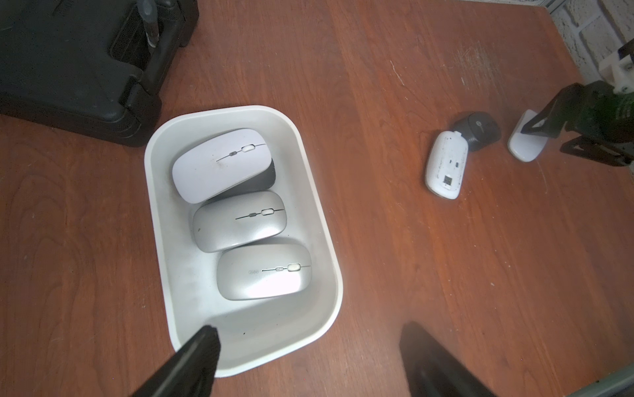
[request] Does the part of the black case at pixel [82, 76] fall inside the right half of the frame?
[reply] no
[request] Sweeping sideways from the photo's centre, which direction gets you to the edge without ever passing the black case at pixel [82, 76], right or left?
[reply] right
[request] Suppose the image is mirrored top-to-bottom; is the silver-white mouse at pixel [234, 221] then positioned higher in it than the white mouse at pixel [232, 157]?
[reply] yes
